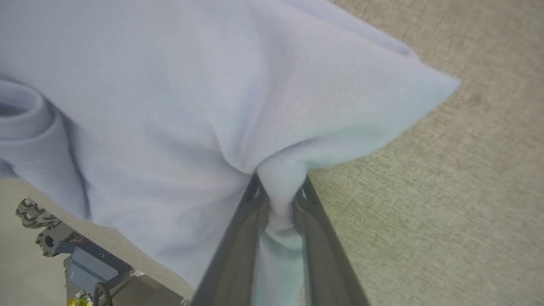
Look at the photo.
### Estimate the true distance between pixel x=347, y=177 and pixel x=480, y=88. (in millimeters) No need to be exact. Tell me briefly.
A straight line from pixel x=347, y=177 to pixel x=480, y=88 would be 68 millimetres long.

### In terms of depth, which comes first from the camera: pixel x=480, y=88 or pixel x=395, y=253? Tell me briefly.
Looking at pixel x=480, y=88 and pixel x=395, y=253, the camera sits closer to pixel x=480, y=88.

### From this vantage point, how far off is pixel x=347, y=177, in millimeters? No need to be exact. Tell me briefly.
The estimated depth of pixel x=347, y=177 from the camera is 109 millimetres.

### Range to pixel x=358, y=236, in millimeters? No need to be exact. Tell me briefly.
In camera coordinates, pixel x=358, y=236 has a depth of 113 millimetres.

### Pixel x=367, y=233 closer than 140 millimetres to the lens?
yes

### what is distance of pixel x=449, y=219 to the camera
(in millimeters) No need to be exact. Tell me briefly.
Seen from the camera, pixel x=449, y=219 lies at a depth of 100 millimetres.

